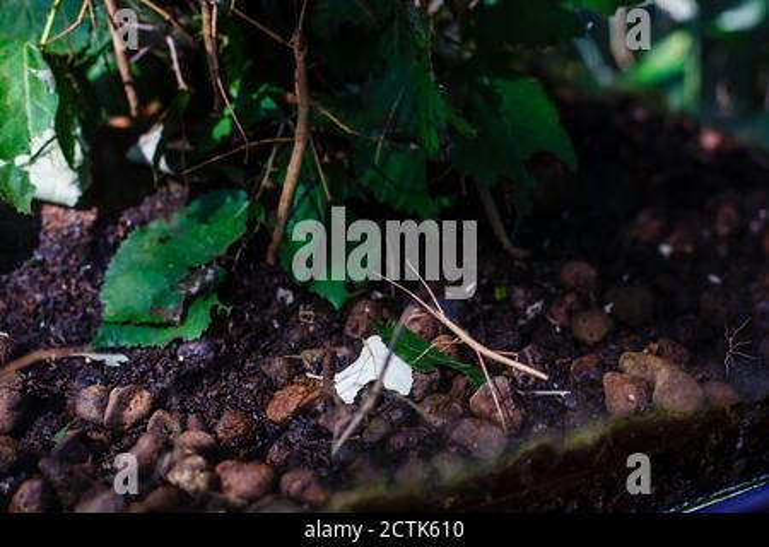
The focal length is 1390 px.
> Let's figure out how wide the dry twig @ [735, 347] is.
1 centimeter
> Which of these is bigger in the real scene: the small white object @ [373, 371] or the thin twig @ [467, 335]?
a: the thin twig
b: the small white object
a
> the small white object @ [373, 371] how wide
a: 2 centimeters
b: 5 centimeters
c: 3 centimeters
a
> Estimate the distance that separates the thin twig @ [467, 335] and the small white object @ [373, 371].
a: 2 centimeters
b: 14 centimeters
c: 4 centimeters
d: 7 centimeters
c
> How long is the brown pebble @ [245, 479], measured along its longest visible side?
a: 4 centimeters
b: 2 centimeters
b
